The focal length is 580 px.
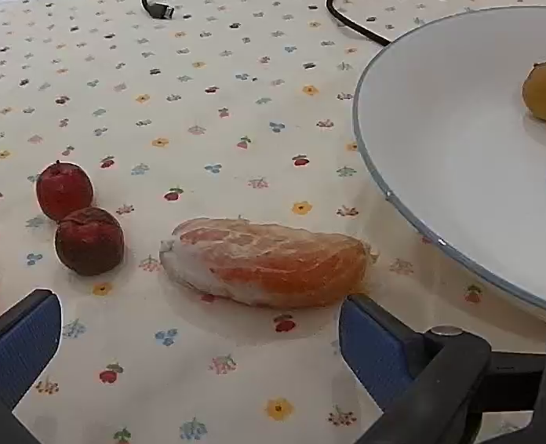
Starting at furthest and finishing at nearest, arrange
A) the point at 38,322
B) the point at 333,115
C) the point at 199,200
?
the point at 333,115, the point at 199,200, the point at 38,322

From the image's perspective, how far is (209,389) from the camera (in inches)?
6.71

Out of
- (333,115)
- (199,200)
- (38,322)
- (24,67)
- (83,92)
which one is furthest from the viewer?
(24,67)

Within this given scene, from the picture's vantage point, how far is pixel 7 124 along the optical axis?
30.7 centimetres

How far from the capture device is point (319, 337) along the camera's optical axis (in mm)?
182

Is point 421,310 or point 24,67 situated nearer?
point 421,310

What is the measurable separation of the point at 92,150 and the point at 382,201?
14.1 centimetres

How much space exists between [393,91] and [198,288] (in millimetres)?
109

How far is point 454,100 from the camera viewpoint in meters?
0.248

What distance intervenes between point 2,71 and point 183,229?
246 millimetres

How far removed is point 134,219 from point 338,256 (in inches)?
3.53

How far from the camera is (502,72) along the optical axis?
0.847ft

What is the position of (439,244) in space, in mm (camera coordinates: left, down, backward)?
(-45, 7, -154)

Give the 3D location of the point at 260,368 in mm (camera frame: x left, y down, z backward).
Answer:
(3, 45, -175)

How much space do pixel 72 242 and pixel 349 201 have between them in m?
0.107

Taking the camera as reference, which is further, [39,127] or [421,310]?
[39,127]

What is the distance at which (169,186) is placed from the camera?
24.6 centimetres

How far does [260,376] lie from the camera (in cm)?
17.3

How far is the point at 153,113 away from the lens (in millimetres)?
294

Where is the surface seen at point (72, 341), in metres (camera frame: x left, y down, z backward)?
(0.066, 0.041, -0.186)

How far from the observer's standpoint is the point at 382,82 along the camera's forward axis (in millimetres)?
227

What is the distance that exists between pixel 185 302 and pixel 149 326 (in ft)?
0.050

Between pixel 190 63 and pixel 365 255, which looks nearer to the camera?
pixel 365 255
